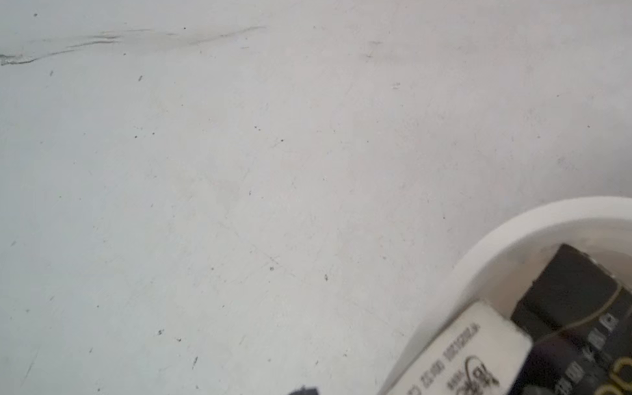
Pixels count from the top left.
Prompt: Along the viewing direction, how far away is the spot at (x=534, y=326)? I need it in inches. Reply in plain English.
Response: The range from the camera to the spot at (x=534, y=326) is 4.3 in.

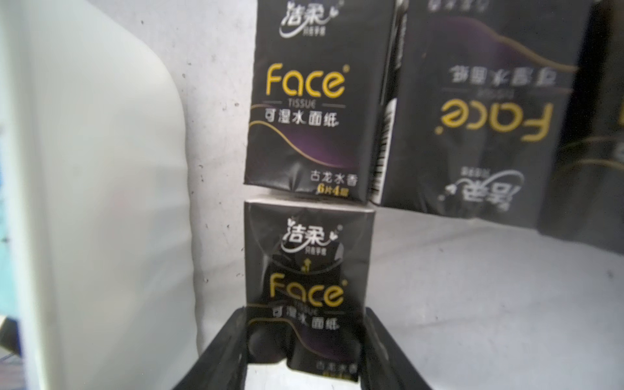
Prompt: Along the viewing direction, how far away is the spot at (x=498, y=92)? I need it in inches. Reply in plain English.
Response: The range from the camera to the spot at (x=498, y=92) is 2.4 in.

